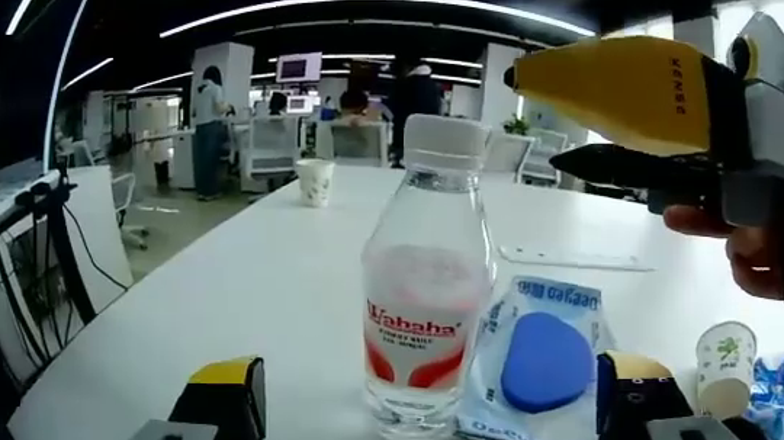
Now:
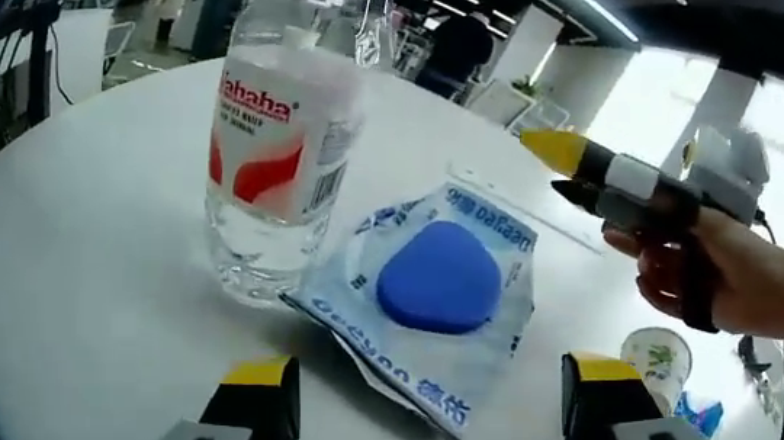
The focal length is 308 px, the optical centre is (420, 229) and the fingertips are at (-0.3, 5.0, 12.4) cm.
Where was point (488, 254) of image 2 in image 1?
[569, 326]
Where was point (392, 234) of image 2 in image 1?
[493, 342]
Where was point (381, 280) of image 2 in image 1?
[504, 385]
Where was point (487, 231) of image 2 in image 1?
[560, 306]
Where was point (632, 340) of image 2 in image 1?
[702, 343]
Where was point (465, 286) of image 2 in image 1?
[564, 360]
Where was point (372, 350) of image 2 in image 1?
out of view
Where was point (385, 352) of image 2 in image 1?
[533, 438]
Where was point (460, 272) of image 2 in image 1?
[556, 350]
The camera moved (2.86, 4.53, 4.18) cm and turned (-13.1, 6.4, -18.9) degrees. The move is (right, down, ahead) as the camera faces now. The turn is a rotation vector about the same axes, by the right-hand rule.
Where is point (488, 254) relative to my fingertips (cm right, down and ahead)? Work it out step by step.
Match in image 1: (569, 326)
Lens distortion: too large to triangulate
Depth ≈ 23.9 cm
Right of the camera = (x - centre x) * depth / focal length = (488 - 420) * 23.9 / 308 = 5.3 cm
Down from the camera = (y - centre y) * depth / focal length = (254 - 229) * 23.9 / 308 = 1.9 cm
From the fingertips = (right, down, depth) - fingertips = (5.3, 1.9, 23.9) - (-0.3, 5.0, 12.4) = (5.6, -3.1, 11.5) cm
Would the fingertips close on that exact spot? no
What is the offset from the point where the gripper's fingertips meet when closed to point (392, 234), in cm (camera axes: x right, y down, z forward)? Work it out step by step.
Match in image 1: (493, 342)
Lens distortion: too large to triangulate
Depth ≈ 21.7 cm
Right of the camera = (x - centre x) * depth / focal length = (392 - 420) * 21.7 / 308 = -2.0 cm
Down from the camera = (y - centre y) * depth / focal length = (234 - 229) * 21.7 / 308 = 0.4 cm
From the fingertips = (right, down, depth) - fingertips = (-2.0, 0.4, 21.7) - (-0.3, 5.0, 12.4) = (-1.7, -4.6, 9.3) cm
Would the fingertips close on that exact spot? no
